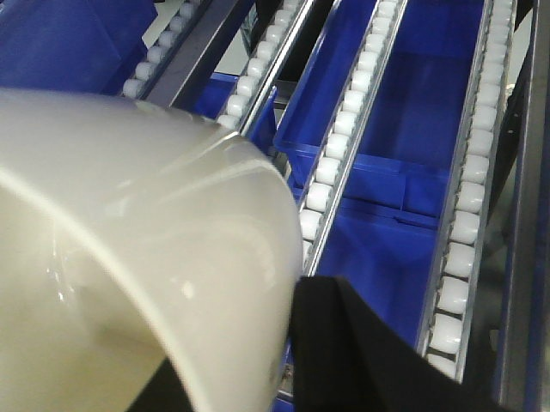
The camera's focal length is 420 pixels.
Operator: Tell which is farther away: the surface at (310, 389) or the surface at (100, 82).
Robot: Looks like the surface at (100, 82).
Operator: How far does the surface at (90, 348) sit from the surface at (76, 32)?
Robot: Approximately 49.6 centimeters.
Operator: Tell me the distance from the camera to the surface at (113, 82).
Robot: Roughly 61.5 centimeters from the viewpoint.
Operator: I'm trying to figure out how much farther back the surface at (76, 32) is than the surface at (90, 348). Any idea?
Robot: About 38.4 centimeters.
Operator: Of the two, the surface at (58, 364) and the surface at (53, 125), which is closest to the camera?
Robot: The nearer one is the surface at (53, 125).
